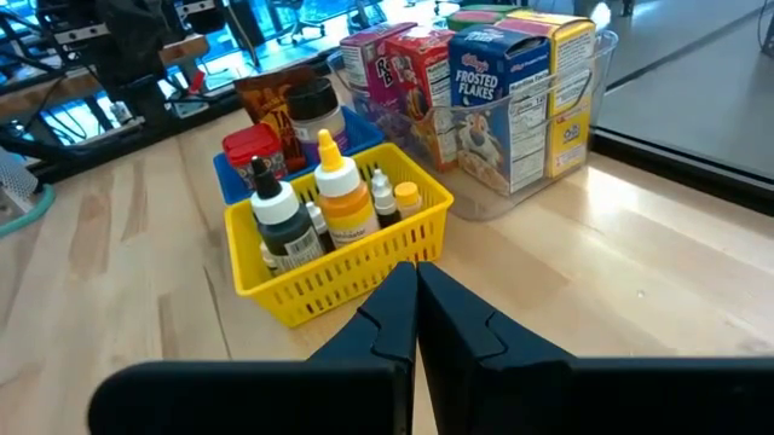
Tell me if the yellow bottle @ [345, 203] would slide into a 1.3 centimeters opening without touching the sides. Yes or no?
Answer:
no
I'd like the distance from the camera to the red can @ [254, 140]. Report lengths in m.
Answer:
0.347 meters.
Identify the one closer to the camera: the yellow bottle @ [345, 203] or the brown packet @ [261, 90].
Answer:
Closer: the yellow bottle
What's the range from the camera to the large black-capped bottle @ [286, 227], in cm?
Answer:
Depth: 24.3 centimeters.
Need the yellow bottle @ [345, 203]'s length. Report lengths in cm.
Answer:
About 7.2 centimeters.
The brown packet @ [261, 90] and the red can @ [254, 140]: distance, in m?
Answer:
About 0.055 meters apart.
